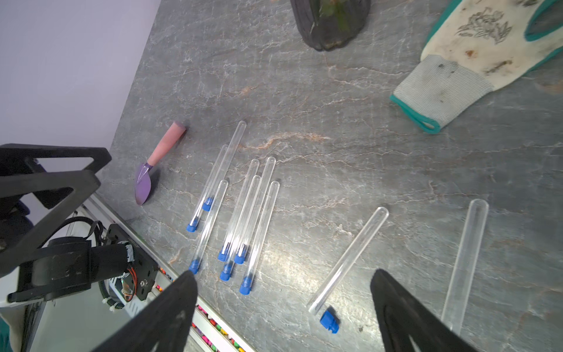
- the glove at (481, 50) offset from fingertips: 21 cm right / 10 cm up / 18 cm forward
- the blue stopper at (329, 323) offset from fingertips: 5 cm right / 17 cm down / 7 cm forward
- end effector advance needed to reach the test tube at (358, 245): 12 cm
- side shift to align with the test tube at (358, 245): 9 cm right
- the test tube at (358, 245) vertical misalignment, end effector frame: 10 cm down
